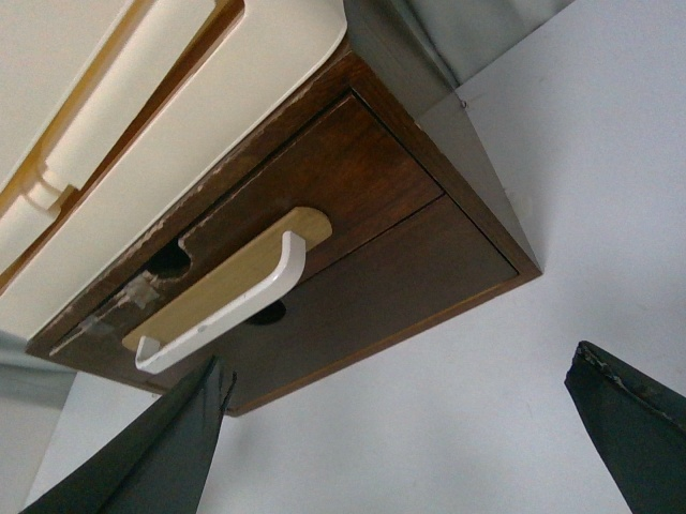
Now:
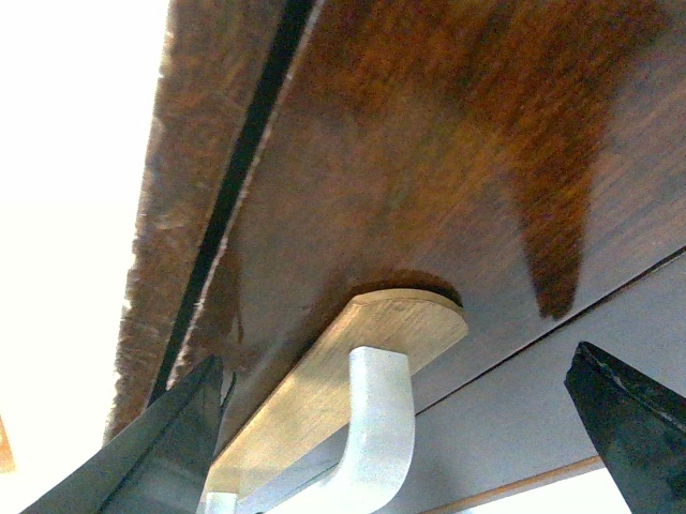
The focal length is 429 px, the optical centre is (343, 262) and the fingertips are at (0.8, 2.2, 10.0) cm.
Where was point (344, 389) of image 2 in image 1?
[271, 254]
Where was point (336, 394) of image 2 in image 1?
[265, 257]
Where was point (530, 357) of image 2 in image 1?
[355, 256]
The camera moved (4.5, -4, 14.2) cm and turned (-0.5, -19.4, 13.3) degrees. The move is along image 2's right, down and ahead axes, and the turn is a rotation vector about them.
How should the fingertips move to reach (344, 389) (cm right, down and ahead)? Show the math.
Match in image 1: (271, 254)
Lens distortion: small
With the camera's turn undone = (271, 254) rotated by (0.5, 19.4, -13.3) degrees = (416, 250)
Disparity in y = 250 − 389 = -139 px
Pixels from centre = 250 − 262 = -12 px
Depth = (focal length × move down − pixels from centre × move ahead) ÷ disparity = (429 × (-4) − (-12) × 14.2) ÷ (-139) = (-1716 − (-170.4)) ÷ (-139) = -1545.6 ÷ (-139) = 11.1 cm
Right of the camera = (x − centre x) × depth ÷ focal length = (344 − 343) × 11.1 ÷ 429 = 0.0 cm
Down from the camera = (y − centre y) × depth ÷ focal length = (389 − 262) × 11.1 ÷ 429 = 3.3 cm
From the fingertips = (right, down, depth) − fingertips = (0.0, 3.3, 11.1) − (0.8, 2.2, 10.0) = (-0.8, 1.1, 1.1) cm
Between the fingers? maybe
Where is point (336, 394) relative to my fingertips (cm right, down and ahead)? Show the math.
Match in image 1: (265, 257)
Lens distortion: small
With the camera's turn undone = (265, 257) rotated by (0.5, 19.4, -13.3) degrees = (411, 254)
Disparity in y = 254 − 394 = -140 px
Pixels from centre = 254 − 262 = -8 px
Depth = (focal length × move down − pixels from centre × move ahead) ÷ disparity = (429 × (-4) − (-8) × 14.2) ÷ (-140) = (-1716 − (-113.6)) ÷ (-140) = -1602.4 ÷ (-140) = 11.4 cm
Right of the camera = (x − centre x) × depth ÷ focal length = (336 − 343) × 11.4 ÷ 429 = -0.2 cm
Down from the camera = (y − centre y) × depth ÷ focal length = (394 − 262) × 11.4 ÷ 429 = 3.5 cm
From the fingertips = (right, down, depth) − fingertips = (-0.2, 3.5, 11.4) − (0.8, 2.2, 10.0) = (-1.0, 1.3, 1.4) cm
Between the fingers? no
